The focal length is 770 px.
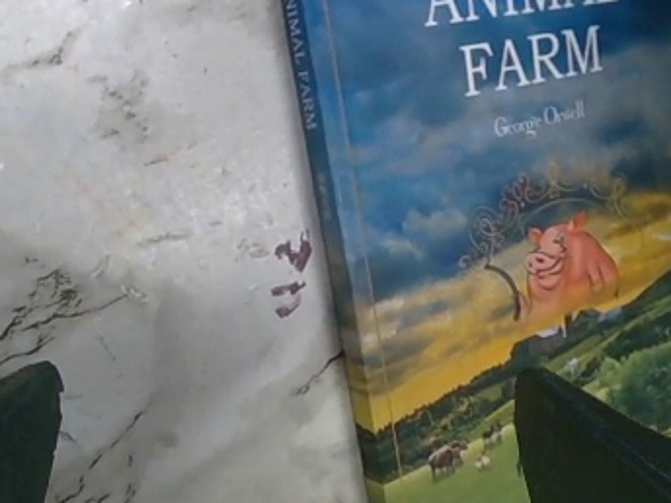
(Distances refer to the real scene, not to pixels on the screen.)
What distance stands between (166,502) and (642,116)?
0.180 meters

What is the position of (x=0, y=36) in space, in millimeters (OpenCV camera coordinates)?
(-66, -42, 150)

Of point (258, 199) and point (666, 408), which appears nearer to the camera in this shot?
point (258, 199)

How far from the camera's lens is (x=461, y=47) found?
0.658ft

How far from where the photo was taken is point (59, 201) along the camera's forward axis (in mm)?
159

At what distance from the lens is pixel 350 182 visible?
0.611 feet

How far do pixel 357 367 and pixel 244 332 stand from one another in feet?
0.103

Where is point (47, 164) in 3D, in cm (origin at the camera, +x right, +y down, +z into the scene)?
(-5.9, -1.8, 15.7)

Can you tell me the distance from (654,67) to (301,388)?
5.83 inches

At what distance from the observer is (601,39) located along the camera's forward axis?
22.7cm

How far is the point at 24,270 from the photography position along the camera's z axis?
0.156 meters

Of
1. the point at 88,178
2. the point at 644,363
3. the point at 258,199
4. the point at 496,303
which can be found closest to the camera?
the point at 88,178

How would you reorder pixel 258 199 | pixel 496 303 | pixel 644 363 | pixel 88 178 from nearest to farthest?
pixel 88 178
pixel 258 199
pixel 496 303
pixel 644 363

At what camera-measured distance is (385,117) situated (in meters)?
0.190

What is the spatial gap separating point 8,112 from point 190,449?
8.5 centimetres

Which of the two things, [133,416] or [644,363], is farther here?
[644,363]

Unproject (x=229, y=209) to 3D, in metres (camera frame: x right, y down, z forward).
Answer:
(-0.025, -0.010, 0.180)

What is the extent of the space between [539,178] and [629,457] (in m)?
0.134

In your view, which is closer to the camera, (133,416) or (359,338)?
(133,416)

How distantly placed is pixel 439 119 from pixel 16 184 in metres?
0.104

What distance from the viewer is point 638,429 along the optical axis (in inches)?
4.25

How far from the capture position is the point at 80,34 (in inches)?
6.25

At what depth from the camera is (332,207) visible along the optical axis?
0.610 feet
